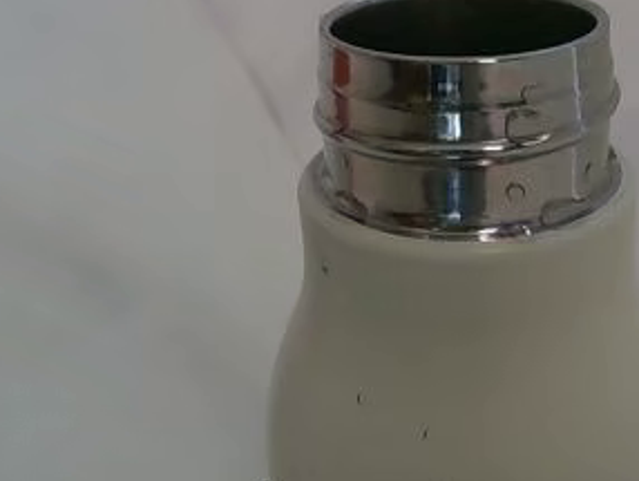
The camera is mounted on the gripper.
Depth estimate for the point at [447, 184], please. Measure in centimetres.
11.0cm.
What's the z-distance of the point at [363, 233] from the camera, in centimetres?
11.7cm.
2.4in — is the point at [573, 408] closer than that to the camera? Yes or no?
No.
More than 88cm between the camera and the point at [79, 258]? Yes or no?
No.
